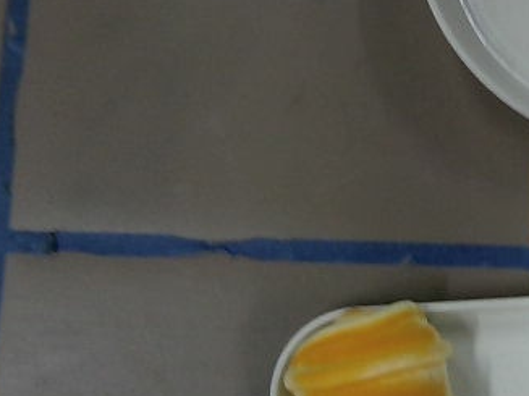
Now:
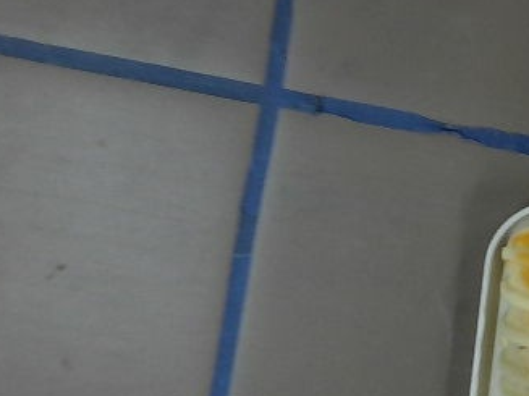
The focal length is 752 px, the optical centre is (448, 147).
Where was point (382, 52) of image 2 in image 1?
[123, 170]
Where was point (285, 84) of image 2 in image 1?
[11, 225]
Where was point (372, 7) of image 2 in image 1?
[107, 122]
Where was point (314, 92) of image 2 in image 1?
[47, 229]
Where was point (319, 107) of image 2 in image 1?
[54, 245]
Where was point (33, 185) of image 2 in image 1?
out of view
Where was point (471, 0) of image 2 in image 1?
[219, 99]
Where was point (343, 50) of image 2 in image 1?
[77, 175]
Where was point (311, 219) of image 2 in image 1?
[54, 384]
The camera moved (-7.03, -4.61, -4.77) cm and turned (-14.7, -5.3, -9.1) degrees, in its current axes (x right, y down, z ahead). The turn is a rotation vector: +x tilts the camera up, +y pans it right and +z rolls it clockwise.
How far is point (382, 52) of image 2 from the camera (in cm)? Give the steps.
In image 1: (123, 170)
Lens distortion: small
Corrected for the turn = (123, 170) rotated by (14.7, 5.3, 9.1) degrees = (209, -70)
Parallax in x = 209 − 382 = -173 px
Pixels from centre = 209 − 448 = -239 px
Depth = (focal length × move right − pixels from centre × move ahead) ÷ parallax = (752 × (-7.03) − (-239) × (-4.77)) ÷ (-173) = (-5286.56 − 1140.03) ÷ (-173) = -6426.59 ÷ (-173) = 37.1 cm
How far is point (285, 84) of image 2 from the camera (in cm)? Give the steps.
In image 1: (11, 225)
Lens distortion: small
Corrected for the turn = (11, 225) rotated by (14.7, 5.3, 9.1) degrees = (101, -31)
Parallax in x = 101 − 285 = -184 px
Pixels from centre = 101 − 448 = -347 px
Depth = (focal length × move right − pixels from centre × move ahead) ÷ parallax = (752 × (-7.03) − (-347) × (-4.77)) ÷ (-184) = (-5286.56 − 1655.19) ÷ (-184) = -6941.75 ÷ (-184) = 37.7 cm
